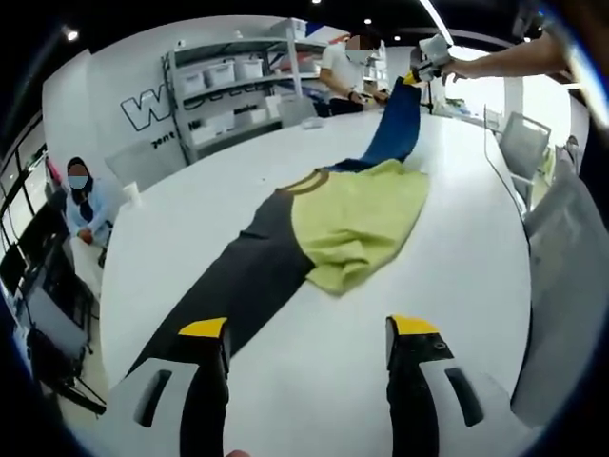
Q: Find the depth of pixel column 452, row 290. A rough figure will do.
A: Looking through the camera, pixel column 452, row 290 is about 18 centimeters away.
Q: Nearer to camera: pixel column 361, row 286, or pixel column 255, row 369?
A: Looking at pixel column 361, row 286 and pixel column 255, row 369, what sits nearer the lens is pixel column 255, row 369.
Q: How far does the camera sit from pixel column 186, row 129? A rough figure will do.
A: From where the picture was taken, pixel column 186, row 129 is about 153 centimeters away.
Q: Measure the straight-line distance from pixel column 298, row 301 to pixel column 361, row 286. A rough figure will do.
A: Pixel column 298, row 301 and pixel column 361, row 286 sit about 7 centimeters from each other.
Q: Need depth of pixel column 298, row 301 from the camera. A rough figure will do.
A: The distance between the camera and pixel column 298, row 301 comes out to 21 centimeters.
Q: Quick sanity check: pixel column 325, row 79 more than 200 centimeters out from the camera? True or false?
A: false
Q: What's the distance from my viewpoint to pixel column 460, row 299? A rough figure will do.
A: Pixel column 460, row 299 appears at a camera distance of 17 centimeters.
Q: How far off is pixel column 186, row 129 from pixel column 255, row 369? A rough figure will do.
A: The straight-line distance between pixel column 255, row 369 and pixel column 186, row 129 is 209 centimeters.
